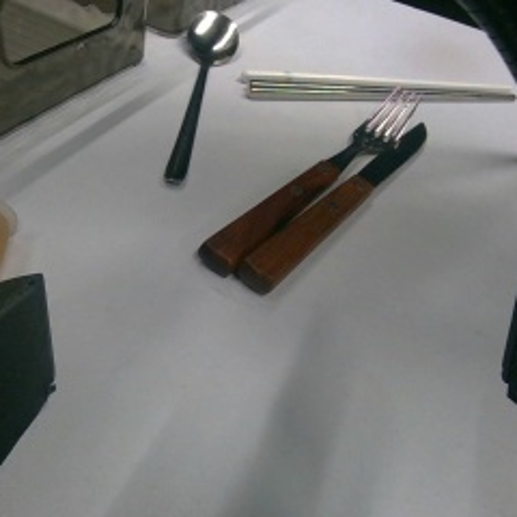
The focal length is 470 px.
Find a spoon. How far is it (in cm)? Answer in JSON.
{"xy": [214, 29], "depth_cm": 31.6}
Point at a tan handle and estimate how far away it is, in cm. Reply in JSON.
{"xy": [281, 253], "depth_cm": 18.7}
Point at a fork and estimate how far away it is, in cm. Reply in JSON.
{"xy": [248, 231], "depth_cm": 19.4}
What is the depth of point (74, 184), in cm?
20.7
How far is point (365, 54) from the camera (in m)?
0.38
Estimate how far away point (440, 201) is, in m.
0.26
